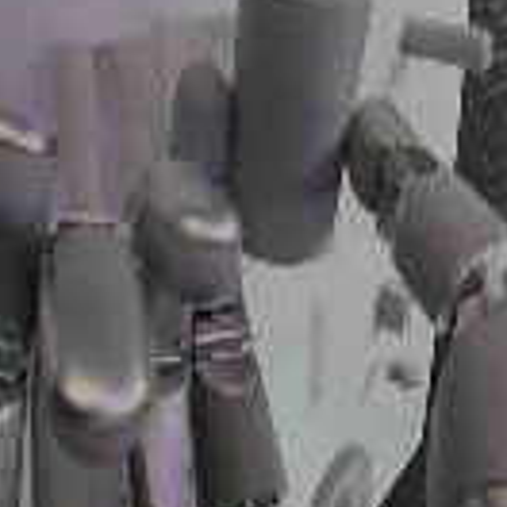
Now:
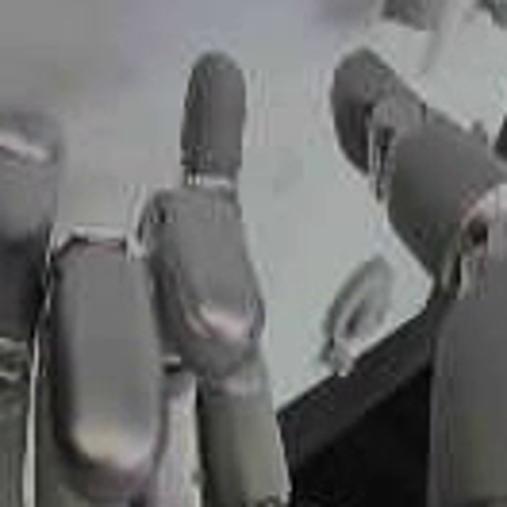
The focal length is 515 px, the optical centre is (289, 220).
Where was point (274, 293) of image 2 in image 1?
out of view
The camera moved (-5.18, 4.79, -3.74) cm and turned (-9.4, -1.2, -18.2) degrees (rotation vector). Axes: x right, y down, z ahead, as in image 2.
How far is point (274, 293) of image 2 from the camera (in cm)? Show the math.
Same point in image 1: out of view, so can't triangulate
Depth by eye ≈ 28.6 cm
